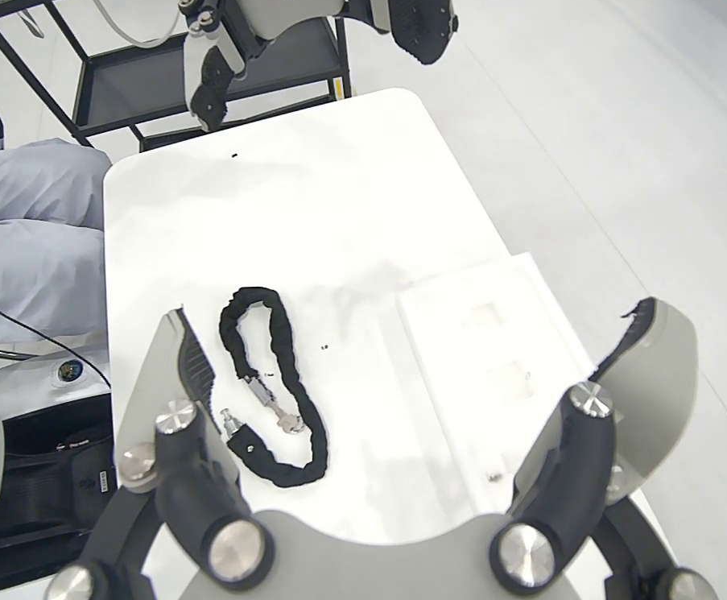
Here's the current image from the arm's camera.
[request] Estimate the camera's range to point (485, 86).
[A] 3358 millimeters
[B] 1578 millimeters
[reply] B
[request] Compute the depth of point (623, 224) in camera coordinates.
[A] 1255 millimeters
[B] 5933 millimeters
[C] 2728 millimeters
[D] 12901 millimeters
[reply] A
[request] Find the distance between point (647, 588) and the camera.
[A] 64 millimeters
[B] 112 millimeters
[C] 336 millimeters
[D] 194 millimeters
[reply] A
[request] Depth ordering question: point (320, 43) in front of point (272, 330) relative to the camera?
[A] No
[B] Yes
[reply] A
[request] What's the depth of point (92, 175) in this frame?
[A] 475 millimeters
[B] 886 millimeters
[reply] B
